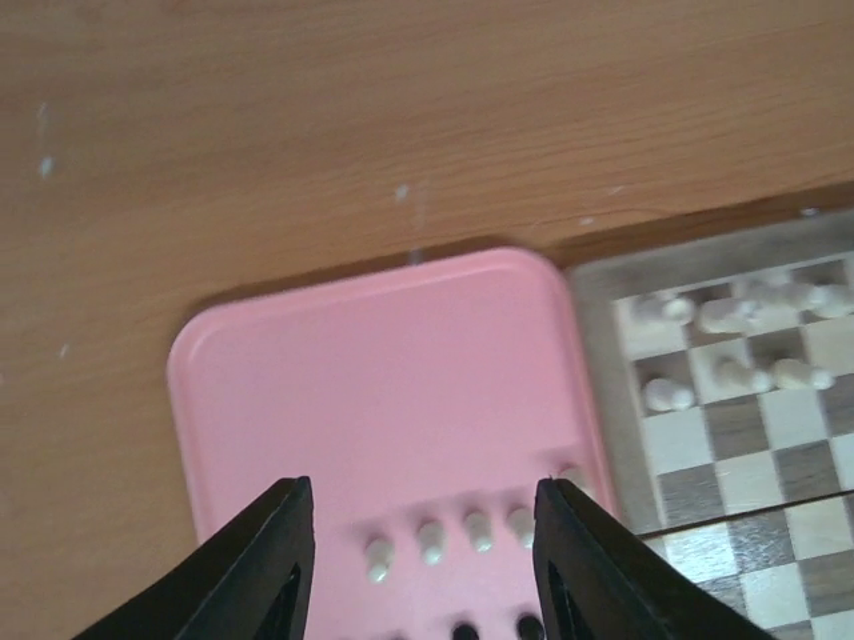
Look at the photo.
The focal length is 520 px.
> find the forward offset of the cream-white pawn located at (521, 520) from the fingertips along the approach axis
The cream-white pawn located at (521, 520) is 14.0 cm ahead.
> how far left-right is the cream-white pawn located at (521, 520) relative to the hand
Just about 5.2 cm right.
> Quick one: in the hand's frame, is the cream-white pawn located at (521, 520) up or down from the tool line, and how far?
Moving 14.6 cm down aligns it.
